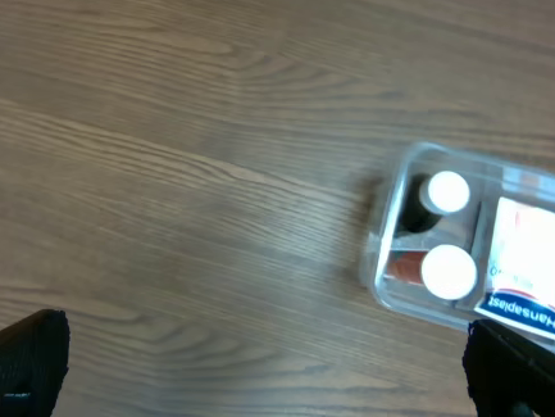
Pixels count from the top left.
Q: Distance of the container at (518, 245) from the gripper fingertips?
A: 352 millimetres
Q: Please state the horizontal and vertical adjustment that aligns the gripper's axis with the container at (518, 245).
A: 224 millimetres right / 135 millimetres down
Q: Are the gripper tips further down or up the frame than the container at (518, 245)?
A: down
